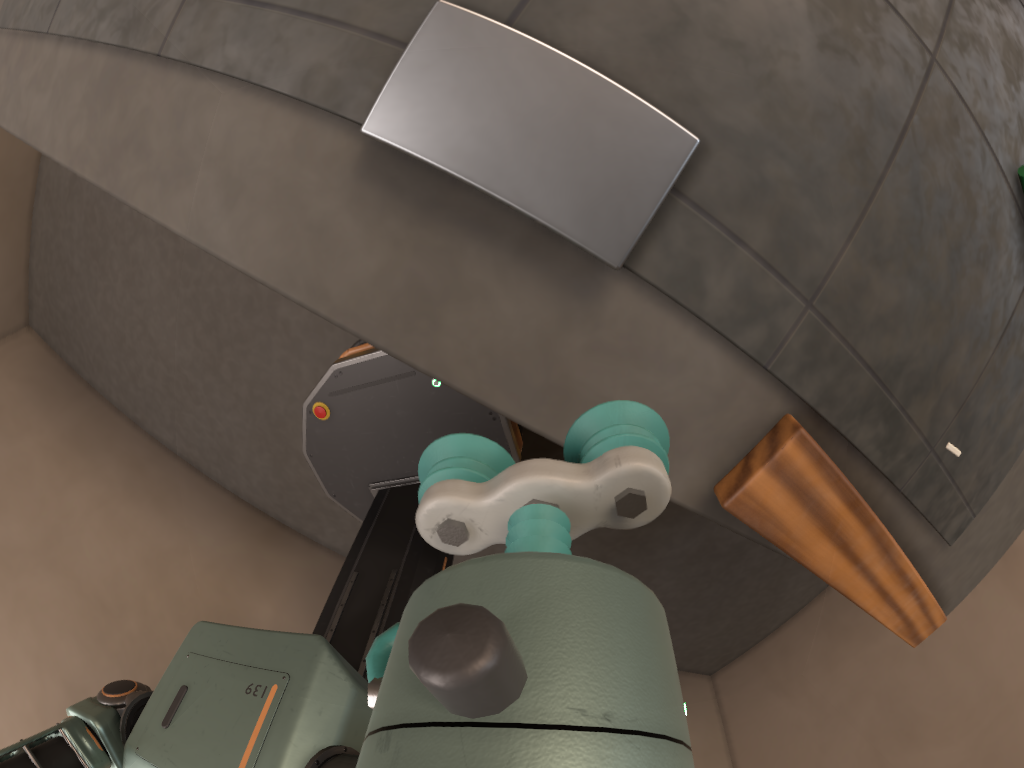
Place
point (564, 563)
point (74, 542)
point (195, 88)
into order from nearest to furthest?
point (564, 563), point (195, 88), point (74, 542)

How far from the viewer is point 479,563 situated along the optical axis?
0.210ft

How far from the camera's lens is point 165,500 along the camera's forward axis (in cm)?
121.5

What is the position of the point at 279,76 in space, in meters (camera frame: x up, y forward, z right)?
(0.229, 0.229, -0.173)

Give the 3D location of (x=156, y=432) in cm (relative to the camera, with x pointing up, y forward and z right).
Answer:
(-20.3, 136.2, -149.0)

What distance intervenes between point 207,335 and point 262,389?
0.274m

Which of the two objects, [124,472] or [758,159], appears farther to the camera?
[124,472]

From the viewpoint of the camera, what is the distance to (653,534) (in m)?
1.398

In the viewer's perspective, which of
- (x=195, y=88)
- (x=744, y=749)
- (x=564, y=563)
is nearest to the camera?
(x=564, y=563)

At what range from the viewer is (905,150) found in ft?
0.704

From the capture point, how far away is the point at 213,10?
0.644 ft

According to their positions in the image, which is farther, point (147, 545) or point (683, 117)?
point (147, 545)

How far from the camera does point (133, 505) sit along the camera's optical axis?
1101mm

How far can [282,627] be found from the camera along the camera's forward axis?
1141 millimetres

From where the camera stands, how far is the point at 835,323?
0.285m

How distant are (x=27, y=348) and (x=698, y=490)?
8.711 feet

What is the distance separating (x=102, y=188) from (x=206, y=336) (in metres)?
1.087

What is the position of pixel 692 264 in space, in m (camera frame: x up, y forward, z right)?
(0.084, 0.277, 0.127)

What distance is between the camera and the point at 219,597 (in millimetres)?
1083

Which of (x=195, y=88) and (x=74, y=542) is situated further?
(x=74, y=542)

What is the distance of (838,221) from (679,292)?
6.02 inches

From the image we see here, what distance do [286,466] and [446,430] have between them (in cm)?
78.9

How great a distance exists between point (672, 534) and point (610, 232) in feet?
4.586
